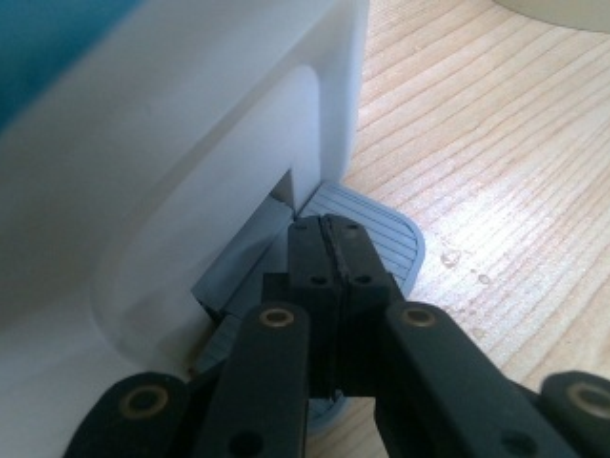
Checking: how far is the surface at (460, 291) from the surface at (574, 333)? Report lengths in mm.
30mm
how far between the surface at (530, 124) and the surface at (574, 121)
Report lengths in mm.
15mm
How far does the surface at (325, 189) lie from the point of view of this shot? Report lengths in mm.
120mm
